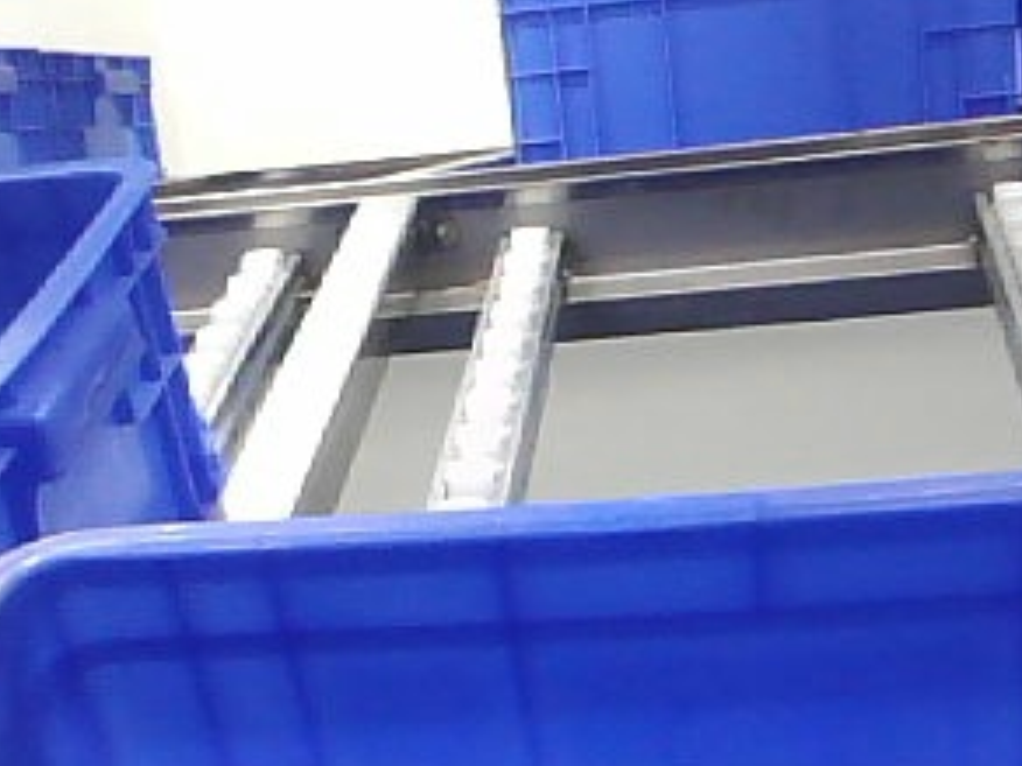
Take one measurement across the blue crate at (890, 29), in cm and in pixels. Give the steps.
True size ≈ 43.1 cm
Opposite edges: (510, 72), (1014, 14)
Size in pixels = √((1014 − 510)² + (72 − 14)²) = 507 px
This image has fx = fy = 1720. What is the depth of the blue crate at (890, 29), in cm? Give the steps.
Distance from the camera = focal length × true size ÷ size in pixels = 1720 × 43.1 ÷ 507 = 146.2 cm
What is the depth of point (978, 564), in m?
0.453
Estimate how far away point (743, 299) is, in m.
1.114
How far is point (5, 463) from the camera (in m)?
0.598
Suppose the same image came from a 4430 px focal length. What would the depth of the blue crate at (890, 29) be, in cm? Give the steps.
Distance from the camera = focal length × true size ÷ size in pixels = 4430 × 43.1 ÷ 507 = 376.6 cm
